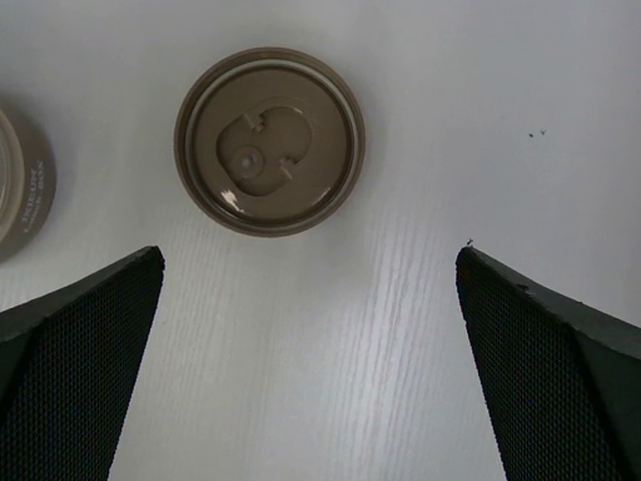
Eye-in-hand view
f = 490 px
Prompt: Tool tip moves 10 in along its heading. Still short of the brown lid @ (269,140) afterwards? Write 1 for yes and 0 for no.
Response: 0

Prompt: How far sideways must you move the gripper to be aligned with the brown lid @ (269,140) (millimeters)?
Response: Left 26 mm

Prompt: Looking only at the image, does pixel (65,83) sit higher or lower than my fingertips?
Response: Higher

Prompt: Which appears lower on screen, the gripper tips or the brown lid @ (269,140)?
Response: The gripper tips

